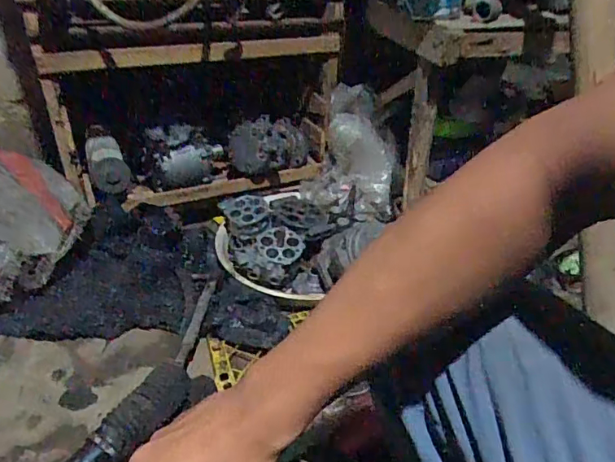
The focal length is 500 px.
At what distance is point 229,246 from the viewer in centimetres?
106.5

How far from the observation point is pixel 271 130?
1101 millimetres

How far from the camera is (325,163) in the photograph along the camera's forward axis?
1180mm

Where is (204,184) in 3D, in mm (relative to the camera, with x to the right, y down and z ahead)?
(-235, -107, 1131)

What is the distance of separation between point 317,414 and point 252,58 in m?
0.810

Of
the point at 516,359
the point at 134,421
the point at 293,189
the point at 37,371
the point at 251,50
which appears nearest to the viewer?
the point at 516,359

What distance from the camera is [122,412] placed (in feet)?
2.266

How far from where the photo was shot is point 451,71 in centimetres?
84.7

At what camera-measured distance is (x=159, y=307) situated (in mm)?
937

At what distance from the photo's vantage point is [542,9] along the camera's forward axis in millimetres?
821

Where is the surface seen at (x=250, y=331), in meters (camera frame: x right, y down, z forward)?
(-0.103, 0.183, 0.902)

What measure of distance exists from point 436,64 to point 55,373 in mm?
826

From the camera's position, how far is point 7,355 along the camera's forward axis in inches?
33.62

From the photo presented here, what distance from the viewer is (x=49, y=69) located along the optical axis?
2.827ft

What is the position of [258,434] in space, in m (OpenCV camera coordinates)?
(-0.031, 0.129, 0.313)

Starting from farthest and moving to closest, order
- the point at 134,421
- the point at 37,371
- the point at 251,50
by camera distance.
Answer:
the point at 251,50 > the point at 37,371 > the point at 134,421

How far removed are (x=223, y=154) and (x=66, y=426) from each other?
2.005 ft

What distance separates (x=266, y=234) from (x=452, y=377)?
0.653 meters

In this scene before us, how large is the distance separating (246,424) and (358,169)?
3.005 feet

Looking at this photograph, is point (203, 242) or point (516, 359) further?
point (203, 242)

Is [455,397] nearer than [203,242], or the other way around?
[455,397]

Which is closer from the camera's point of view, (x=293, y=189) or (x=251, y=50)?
(x=251, y=50)

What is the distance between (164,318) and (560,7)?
884 millimetres
